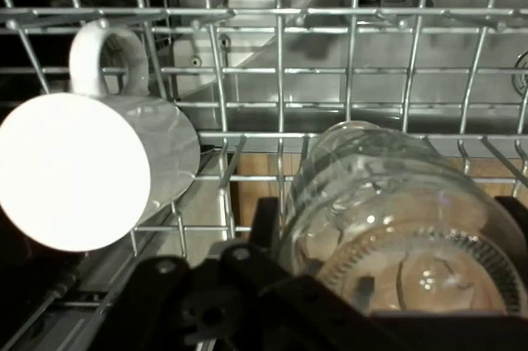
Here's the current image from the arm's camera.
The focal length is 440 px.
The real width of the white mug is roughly 4 inches.
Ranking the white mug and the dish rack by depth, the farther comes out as the dish rack.
